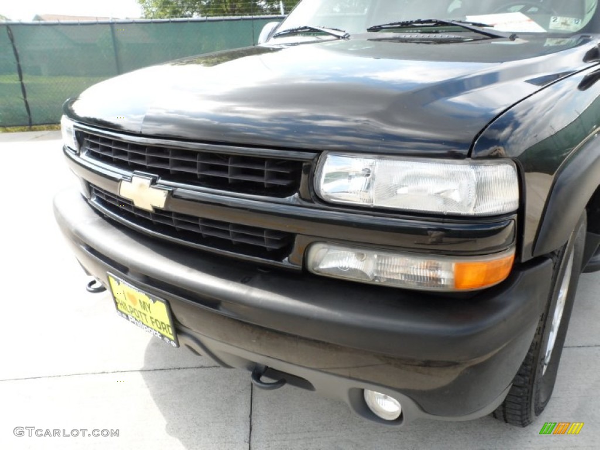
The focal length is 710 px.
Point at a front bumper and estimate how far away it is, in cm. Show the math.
Location: (327, 320)
Endpoints: (75, 255), (518, 367)
Span in pixels = √((518 − 75)² + (367 − 255)²) = 457 px
Real span ≈ 100.8 cm
Depth = focal length × real span / span in pixels = 710 × 100.8 / 457 = 156.6 cm
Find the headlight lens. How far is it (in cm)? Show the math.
Location: (408, 268)
Endpoints: (306, 260), (509, 273)
Span in pixels = √((509 − 306)² + (273 − 260)²) = 203 px
Real span ≈ 43.4 cm
Depth = focal length × real span / span in pixels = 710 × 43.4 / 203 = 151.8 cm
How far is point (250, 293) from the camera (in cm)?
160.8
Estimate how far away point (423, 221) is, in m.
1.478
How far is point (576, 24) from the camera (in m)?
2.130
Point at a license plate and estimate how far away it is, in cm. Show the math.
Location: (143, 310)
Endpoints: (107, 274), (179, 344)
Span in pixels = √((179 − 107)² + (344 − 274)²) = 100 px
Real span ≈ 26.3 cm
Depth = focal length × real span / span in pixels = 710 × 26.3 / 100 = 186.7 cm
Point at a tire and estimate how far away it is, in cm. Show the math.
Location: (546, 332)
Endpoints: (517, 424), (583, 211)
Span in pixels = √((583 − 517)² + (424 − 211)²) = 223 px
Real span ≈ 58.6 cm
Depth = focal length × real span / span in pixels = 710 × 58.6 / 223 = 186.6 cm
